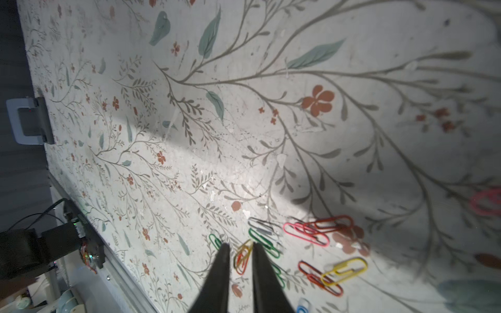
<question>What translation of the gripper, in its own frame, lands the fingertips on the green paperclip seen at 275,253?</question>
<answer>0.024 m to the right / 0.032 m down / 0.023 m forward</answer>
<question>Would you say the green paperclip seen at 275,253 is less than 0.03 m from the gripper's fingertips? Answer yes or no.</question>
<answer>no</answer>
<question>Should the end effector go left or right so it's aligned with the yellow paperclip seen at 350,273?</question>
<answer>right</answer>
